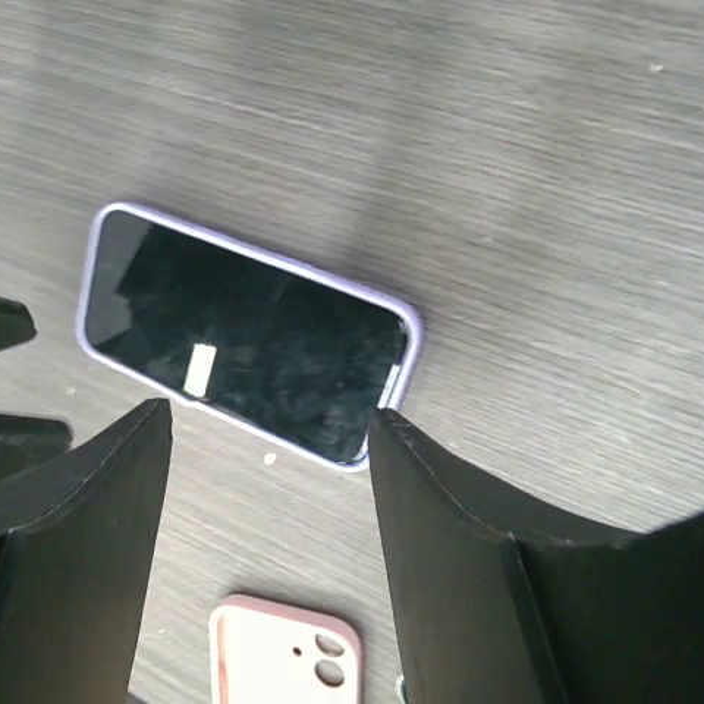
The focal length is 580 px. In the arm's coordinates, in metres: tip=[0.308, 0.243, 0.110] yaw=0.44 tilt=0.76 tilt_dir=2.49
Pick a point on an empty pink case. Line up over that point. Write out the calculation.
Empty pink case: at (285, 657)
Spot straight below the gripper: (356, 355)
Error right in the image: about -0.034 m
Error up in the image: about -0.163 m
Image right, in the arm's axes = (cos(yaw), sin(yaw)) = (cos(0.44), sin(0.44)) = (0.905, 0.426)
Image up, in the arm's axes = (-sin(yaw), cos(yaw)) = (-0.426, 0.905)
Move = error right * image right + error up * image up = -0.034 * (0.905, 0.426) + (-0.163) * (-0.426, 0.905) = (0.039, -0.162) m
New position = tip + move = (0.308, 0.243) + (0.039, -0.162) = (0.347, 0.081) m
Distance to move = sqrt(0.039^2 + (-0.162)^2) = 0.167 m
Lined up before moving (within 0.02 m)? 0.167 >= 0.02, so no
